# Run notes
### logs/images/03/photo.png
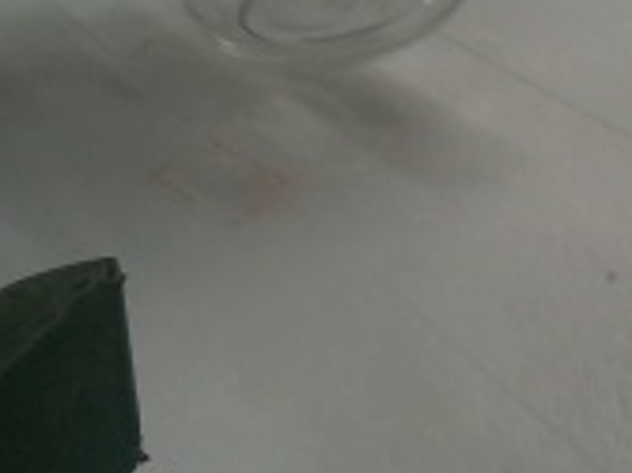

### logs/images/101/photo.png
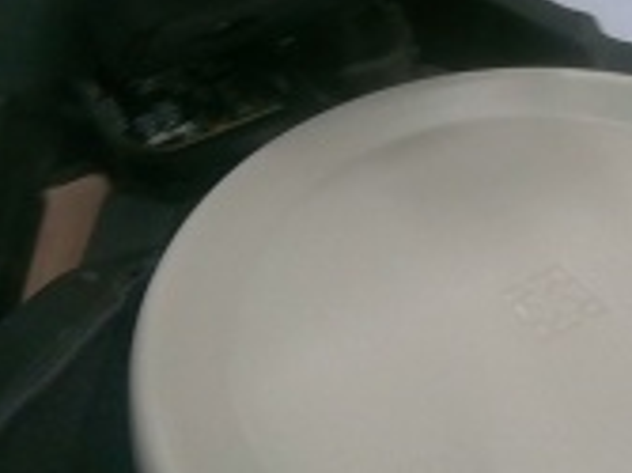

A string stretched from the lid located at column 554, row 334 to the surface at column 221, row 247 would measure 34 millimetres.
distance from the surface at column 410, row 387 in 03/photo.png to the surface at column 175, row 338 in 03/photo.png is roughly 70 millimetres
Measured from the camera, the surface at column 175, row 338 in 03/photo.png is 240 millimetres away.
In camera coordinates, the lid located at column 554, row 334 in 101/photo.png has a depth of 73 millimetres.
